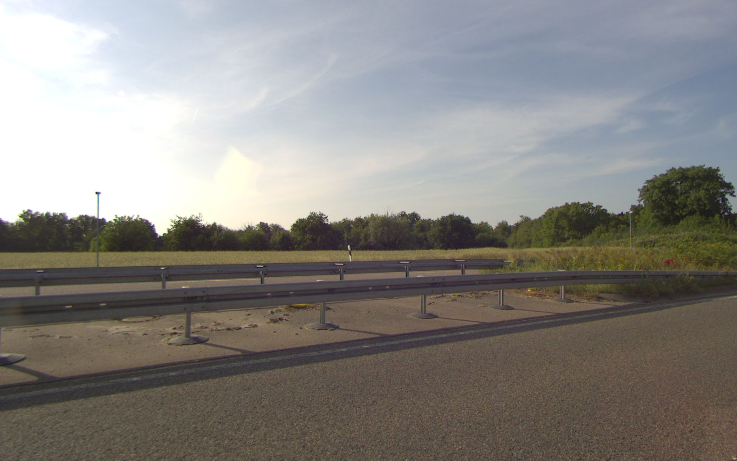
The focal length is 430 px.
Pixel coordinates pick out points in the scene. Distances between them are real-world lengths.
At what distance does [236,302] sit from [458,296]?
5435 millimetres

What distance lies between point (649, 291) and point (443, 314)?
19.8 feet

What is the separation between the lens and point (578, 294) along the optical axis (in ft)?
32.8

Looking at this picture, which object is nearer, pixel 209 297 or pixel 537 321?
pixel 209 297

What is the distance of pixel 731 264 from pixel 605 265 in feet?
26.1

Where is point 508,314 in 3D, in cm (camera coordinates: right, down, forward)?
(248, 143, 769)

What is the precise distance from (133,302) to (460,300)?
618cm

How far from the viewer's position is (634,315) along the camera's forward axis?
779 centimetres

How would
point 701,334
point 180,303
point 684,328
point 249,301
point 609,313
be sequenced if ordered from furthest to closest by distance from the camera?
point 609,313 → point 684,328 → point 701,334 → point 249,301 → point 180,303

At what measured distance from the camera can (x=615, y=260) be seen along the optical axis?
1158cm

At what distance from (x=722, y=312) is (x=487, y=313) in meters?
4.48

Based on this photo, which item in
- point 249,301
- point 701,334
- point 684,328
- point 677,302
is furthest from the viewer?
point 677,302

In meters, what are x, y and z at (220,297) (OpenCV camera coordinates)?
(-1.95, 0.85, 5.65)

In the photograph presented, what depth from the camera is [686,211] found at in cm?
8011

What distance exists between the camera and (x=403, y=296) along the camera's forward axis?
9405mm

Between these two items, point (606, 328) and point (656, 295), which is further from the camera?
point (656, 295)

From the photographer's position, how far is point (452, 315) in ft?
24.2

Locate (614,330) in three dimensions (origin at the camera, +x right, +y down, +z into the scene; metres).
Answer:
(3.66, 1.43, 6.49)

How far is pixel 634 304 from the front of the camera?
352 inches

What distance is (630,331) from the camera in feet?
21.4

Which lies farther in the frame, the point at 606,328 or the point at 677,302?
the point at 677,302

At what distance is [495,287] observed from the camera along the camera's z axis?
8903 millimetres

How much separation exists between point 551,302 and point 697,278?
6.31 meters
